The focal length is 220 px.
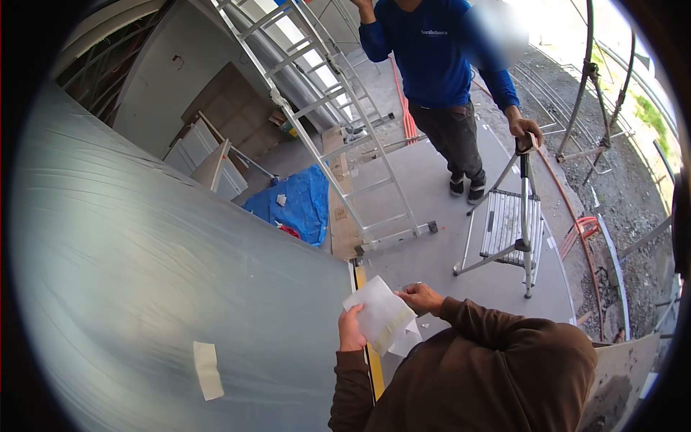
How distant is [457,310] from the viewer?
1.327ft

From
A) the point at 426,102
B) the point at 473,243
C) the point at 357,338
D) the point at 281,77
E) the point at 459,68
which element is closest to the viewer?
the point at 357,338

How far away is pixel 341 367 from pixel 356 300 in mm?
183

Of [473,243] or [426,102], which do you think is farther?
[473,243]

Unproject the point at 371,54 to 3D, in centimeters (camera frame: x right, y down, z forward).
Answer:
(7.8, -66.4, 68.1)

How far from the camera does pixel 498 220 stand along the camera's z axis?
83.9cm

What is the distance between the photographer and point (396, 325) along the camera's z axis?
0.433m

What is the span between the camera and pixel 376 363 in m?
1.279

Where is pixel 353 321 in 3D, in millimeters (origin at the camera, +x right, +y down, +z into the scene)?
(4, 229, 481)

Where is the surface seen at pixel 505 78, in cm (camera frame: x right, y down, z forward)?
(46.7, -43.8, 44.0)

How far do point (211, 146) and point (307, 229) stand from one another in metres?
1.761

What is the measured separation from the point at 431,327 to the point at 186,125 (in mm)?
3854

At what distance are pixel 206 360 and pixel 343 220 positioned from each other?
147.8 centimetres

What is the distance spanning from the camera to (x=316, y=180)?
7.207 ft

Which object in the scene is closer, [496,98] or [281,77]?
[496,98]

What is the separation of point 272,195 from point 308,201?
22.37 inches

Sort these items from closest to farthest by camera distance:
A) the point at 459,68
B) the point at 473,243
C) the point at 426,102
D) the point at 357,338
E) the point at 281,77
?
the point at 357,338
the point at 459,68
the point at 426,102
the point at 473,243
the point at 281,77

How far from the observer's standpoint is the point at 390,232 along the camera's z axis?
1518 millimetres

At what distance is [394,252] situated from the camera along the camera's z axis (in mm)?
1525

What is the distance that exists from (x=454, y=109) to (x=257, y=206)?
2.299 metres

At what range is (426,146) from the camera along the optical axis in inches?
66.61

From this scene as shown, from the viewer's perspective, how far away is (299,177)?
7.761 ft
